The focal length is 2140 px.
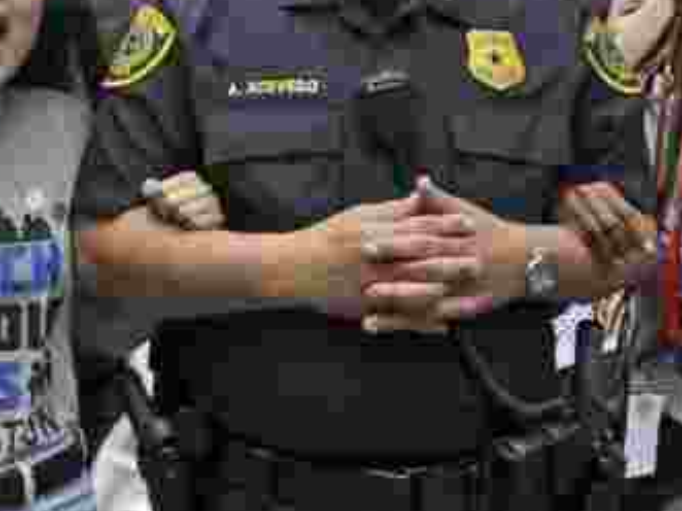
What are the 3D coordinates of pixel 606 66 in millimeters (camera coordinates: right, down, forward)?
(425, -301, 3393)

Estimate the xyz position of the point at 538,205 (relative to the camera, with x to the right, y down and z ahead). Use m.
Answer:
(0.31, -0.08, 3.32)

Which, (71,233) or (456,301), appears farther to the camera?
(71,233)

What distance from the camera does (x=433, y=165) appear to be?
323cm

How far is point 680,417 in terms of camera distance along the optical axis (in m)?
4.04

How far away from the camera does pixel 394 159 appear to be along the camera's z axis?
320 cm

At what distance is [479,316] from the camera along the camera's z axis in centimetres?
323

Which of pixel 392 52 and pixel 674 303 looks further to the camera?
pixel 674 303

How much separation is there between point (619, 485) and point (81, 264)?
949 millimetres

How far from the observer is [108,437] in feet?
14.9

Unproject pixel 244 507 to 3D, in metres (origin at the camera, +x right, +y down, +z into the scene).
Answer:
(-0.15, 0.38, 3.27)

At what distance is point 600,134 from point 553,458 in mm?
517

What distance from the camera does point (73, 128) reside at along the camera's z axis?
12.4ft

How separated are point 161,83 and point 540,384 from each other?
75 cm

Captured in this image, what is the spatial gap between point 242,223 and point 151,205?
5.6 inches

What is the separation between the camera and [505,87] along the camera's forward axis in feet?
10.8

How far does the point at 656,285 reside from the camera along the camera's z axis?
404 centimetres

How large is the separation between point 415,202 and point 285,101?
0.99 feet

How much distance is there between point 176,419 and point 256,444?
0.15m

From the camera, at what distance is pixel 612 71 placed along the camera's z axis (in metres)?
3.40
